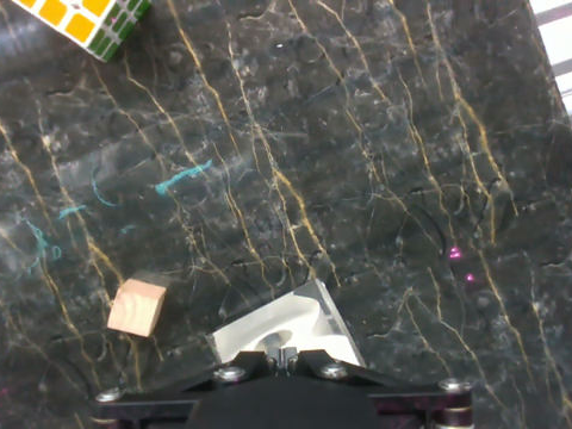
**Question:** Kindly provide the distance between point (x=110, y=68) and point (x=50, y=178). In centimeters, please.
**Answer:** 8.9 cm

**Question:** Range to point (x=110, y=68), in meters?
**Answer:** 0.382 m

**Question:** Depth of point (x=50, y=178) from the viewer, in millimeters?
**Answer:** 390 mm

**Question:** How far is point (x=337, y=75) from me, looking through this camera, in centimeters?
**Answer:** 38.9 cm

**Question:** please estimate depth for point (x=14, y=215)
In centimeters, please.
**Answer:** 39.2 cm

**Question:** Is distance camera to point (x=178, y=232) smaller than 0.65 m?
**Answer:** Yep

